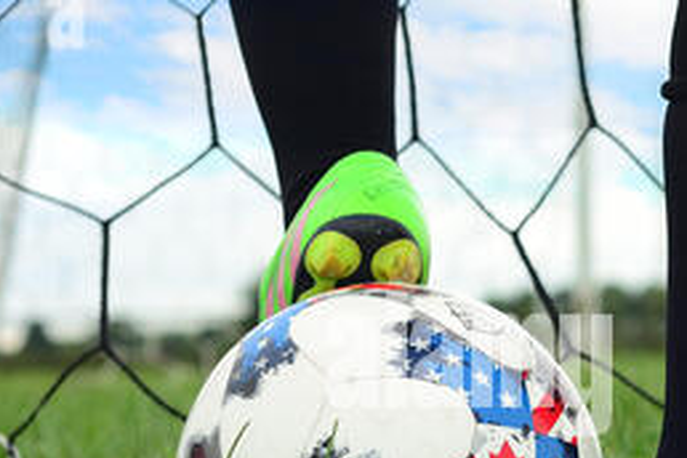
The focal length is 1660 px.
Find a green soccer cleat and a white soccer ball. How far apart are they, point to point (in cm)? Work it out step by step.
Green soccer cleat: at (350, 235), depth ≈ 91.2 cm
White soccer ball: at (387, 446), depth ≈ 81.7 cm
Offset in the image plane ≈ 11.5 cm
Depth offset = 91.2 - 81.7 = 9.5 cm
Straight-line distance = sqrt(offset in the image plane^2 + depth offset^2) = sqrt(11.5^2 + 9.5^2) = 14.9 cm
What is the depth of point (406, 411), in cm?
82.3
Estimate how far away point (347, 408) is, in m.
0.823
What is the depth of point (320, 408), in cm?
82.6
